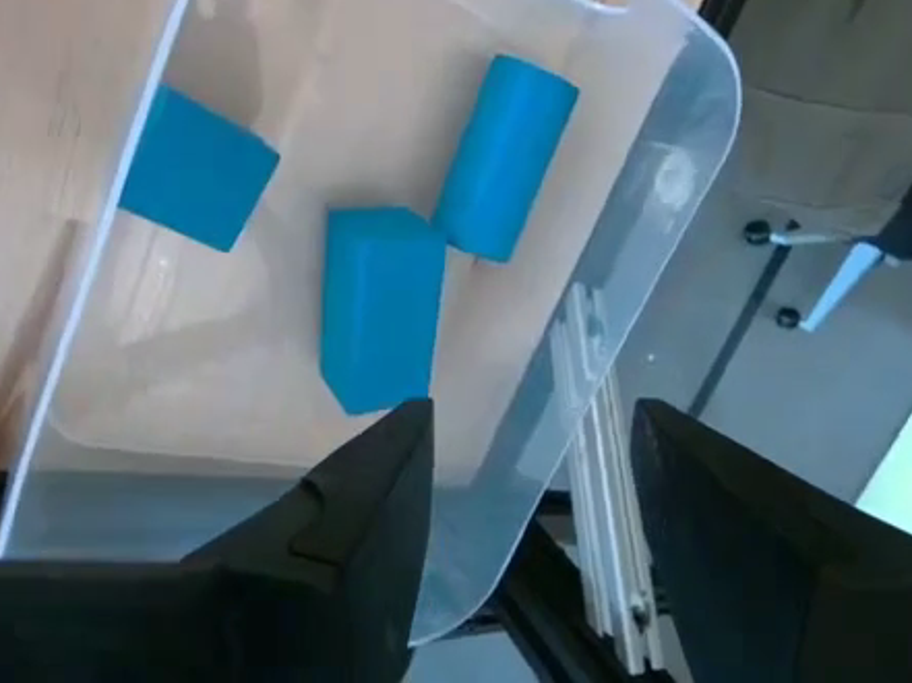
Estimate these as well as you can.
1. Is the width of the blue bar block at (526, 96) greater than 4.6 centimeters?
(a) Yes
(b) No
(b) No
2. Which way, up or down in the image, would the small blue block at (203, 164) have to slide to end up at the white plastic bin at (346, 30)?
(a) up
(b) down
(a) up
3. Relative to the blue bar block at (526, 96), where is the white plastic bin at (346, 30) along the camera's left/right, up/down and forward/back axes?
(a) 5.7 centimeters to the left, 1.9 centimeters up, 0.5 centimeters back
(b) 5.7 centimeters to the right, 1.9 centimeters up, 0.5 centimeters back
(a) 5.7 centimeters to the left, 1.9 centimeters up, 0.5 centimeters back
